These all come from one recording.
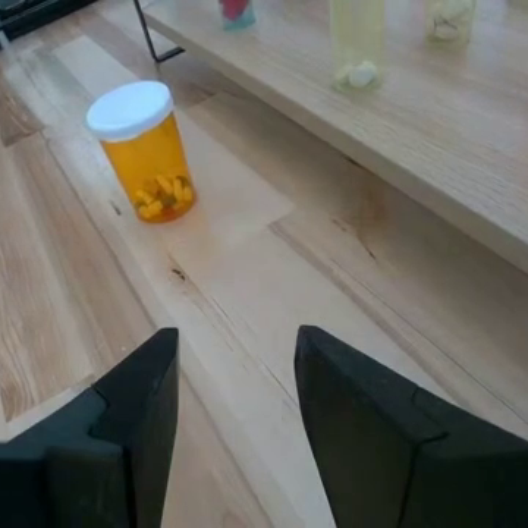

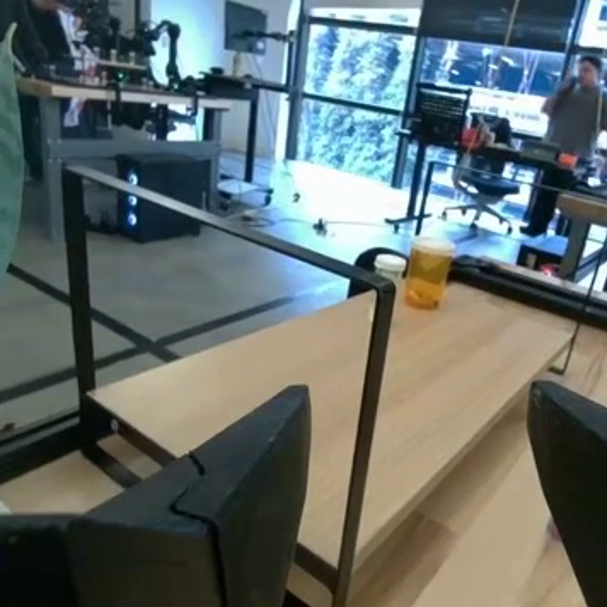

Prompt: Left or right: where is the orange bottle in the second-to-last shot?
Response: left

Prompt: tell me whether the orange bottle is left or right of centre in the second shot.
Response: right

